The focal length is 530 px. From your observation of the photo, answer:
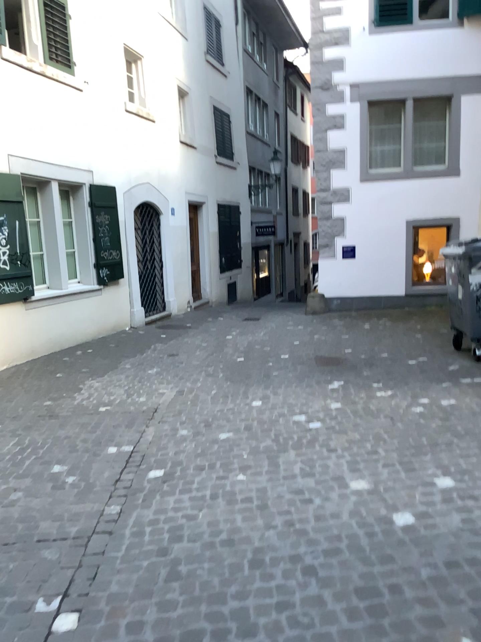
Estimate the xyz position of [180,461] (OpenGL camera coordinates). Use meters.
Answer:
(-0.41, -1.02, -3.68)

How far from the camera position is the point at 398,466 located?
319cm

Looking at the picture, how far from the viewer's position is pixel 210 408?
4824 mm

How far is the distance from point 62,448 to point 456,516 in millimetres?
2834

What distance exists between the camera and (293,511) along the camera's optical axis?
2799 millimetres

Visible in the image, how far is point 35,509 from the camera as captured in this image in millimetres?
3123

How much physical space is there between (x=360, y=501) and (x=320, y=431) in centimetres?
113

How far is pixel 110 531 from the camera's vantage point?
2811mm

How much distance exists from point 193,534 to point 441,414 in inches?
86.8

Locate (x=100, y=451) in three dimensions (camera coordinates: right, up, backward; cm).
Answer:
(-104, -103, -399)

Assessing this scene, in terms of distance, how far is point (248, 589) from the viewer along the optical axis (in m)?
2.19

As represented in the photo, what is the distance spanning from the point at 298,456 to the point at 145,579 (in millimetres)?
1441

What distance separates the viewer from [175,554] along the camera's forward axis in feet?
8.30

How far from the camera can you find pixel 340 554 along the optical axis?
7.75 feet

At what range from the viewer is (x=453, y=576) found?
2.13 meters

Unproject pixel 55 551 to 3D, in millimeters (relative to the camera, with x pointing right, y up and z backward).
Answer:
(-918, -1182, -2645)
